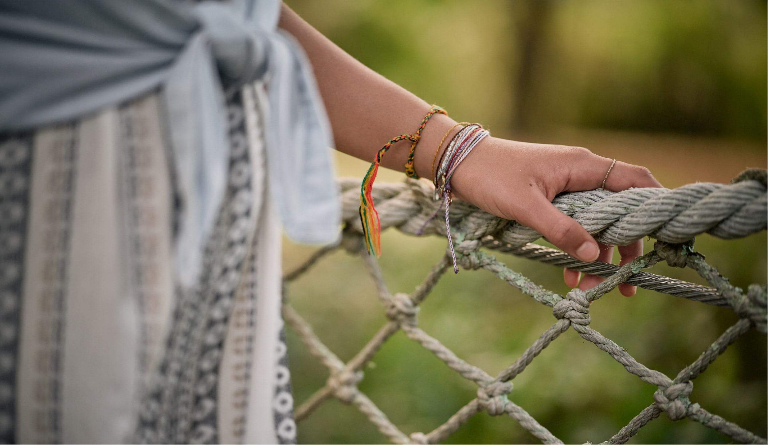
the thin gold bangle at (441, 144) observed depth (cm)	50.9
